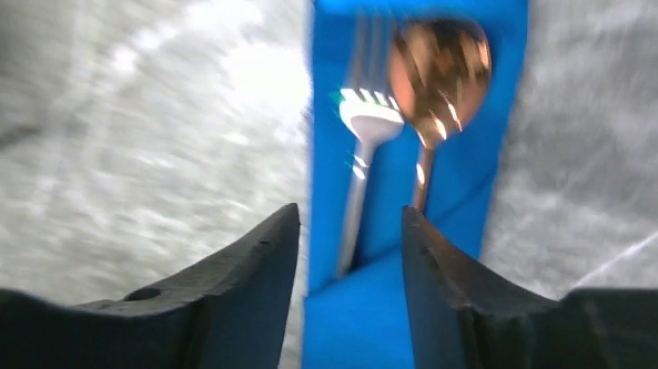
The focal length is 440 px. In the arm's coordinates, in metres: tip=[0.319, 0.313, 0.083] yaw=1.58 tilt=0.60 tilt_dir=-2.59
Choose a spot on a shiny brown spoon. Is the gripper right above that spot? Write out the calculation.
Shiny brown spoon: pixel (439, 60)
Going straight down, the gripper lands at: (392, 164)
Offset right in the picture ≈ 0.020 m
Offset up in the picture ≈ 0.049 m
Picture right, in the arm's axes = (cos(yaw), sin(yaw)) = (cos(1.58), sin(1.58)) = (-0.009, 1.000)
Picture up, in the arm's axes = (-sin(yaw), cos(yaw)) = (-1.000, -0.009)
Move = offset right × picture right + offset up × picture up = 0.020 × (-0.009, 1.000) + 0.049 × (-1.000, -0.009) = (-0.049, 0.020) m
New position = tip + move = (0.319, 0.313) + (-0.049, 0.020) = (0.270, 0.333) m
Length of the move = √((-0.049)² + 0.020²) = 0.053 m
Lined up (within 0.02 m)? 0.053 ≥ 0.02, so no
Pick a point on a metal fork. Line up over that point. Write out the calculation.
Metal fork: pixel (371, 115)
Going straight down, the gripper lands at: (392, 164)
Offset right in the picture ≈ -0.010 m
Offset up in the picture ≈ 0.022 m
Picture right, in the arm's axes = (cos(yaw), sin(yaw)) = (cos(1.58), sin(1.58)) = (-0.009, 1.000)
Picture up, in the arm's axes = (-sin(yaw), cos(yaw)) = (-1.000, -0.009)
Move = offset right × picture right + offset up × picture up = -0.010 × (-0.009, 1.000) + 0.022 × (-1.000, -0.009) = (-0.022, -0.010) m
New position = tip + move = (0.319, 0.313) + (-0.022, -0.010) = (0.297, 0.303) m
Length of the move = √((-0.022)² + (-0.010)²) = 0.024 m
Lined up to begin with (within 0.02 m)? 0.024 ≥ 0.02, so no
